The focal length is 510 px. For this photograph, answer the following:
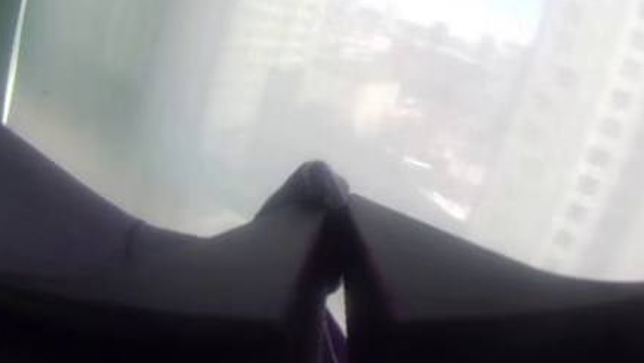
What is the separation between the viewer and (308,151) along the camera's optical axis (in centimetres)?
84.3

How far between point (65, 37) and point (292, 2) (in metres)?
0.64

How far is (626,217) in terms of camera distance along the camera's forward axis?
2.101 feet

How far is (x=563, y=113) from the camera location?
654mm

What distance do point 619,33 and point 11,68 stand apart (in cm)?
145.3

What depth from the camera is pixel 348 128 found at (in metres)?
0.80

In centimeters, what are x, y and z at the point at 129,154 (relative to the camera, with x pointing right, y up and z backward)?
(-41.2, 4.5, -104.1)

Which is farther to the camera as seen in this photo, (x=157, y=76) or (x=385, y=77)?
(x=157, y=76)

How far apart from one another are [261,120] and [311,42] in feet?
0.54

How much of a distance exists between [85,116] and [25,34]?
13.83 inches

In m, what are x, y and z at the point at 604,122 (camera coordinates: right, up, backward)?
(0.393, 0.067, -0.631)

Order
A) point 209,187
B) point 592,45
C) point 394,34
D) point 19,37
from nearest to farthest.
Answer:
point 592,45, point 394,34, point 209,187, point 19,37

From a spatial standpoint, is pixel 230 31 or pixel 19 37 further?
pixel 19 37

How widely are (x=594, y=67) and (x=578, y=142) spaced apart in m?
0.11

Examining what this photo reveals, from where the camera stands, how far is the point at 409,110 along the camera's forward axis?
2.473 ft

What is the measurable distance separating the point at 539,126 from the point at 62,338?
2.357ft

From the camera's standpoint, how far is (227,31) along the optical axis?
874mm

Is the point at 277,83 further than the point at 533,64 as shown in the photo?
Yes

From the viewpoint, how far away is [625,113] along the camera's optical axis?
24.17 inches

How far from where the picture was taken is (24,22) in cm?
117.0

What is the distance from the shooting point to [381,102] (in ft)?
2.53

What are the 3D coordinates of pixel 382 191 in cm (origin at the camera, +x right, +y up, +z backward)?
(9.5, -1.7, -79.9)

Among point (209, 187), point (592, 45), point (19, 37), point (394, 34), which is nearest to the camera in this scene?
point (592, 45)
